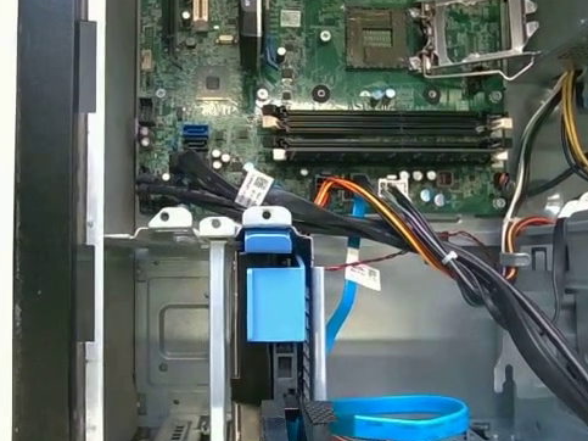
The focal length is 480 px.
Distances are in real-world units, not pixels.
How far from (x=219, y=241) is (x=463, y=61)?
9.05 inches

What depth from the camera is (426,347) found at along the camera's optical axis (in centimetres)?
33.6

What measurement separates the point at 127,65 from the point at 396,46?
17.5 cm

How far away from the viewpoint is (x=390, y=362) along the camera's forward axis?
1.091ft

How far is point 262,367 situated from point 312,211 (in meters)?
0.097

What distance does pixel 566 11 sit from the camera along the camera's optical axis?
0.942 ft

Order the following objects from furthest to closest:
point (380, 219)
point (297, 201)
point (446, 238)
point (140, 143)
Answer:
1. point (446, 238)
2. point (140, 143)
3. point (380, 219)
4. point (297, 201)

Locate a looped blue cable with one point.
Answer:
[399,418]

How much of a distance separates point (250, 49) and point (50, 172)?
152 mm

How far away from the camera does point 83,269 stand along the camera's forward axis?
0.153 m

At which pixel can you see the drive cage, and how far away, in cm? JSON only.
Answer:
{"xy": [275, 305], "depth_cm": 17.0}

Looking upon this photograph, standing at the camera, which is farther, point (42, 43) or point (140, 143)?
point (140, 143)

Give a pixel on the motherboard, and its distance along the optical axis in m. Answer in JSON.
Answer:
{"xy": [363, 49], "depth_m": 0.328}

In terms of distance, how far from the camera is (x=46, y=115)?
15.1cm

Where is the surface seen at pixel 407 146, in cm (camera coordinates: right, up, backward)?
(7.2, 4.7, -31.5)

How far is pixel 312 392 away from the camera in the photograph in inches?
7.02

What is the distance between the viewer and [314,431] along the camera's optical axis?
13.5cm

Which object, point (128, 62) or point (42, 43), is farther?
point (128, 62)

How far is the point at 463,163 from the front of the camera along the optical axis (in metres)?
0.327

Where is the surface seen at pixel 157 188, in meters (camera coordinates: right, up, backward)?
(-0.077, 0.018, -0.268)

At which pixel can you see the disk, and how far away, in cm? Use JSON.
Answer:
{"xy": [268, 359], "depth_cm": 17.4}
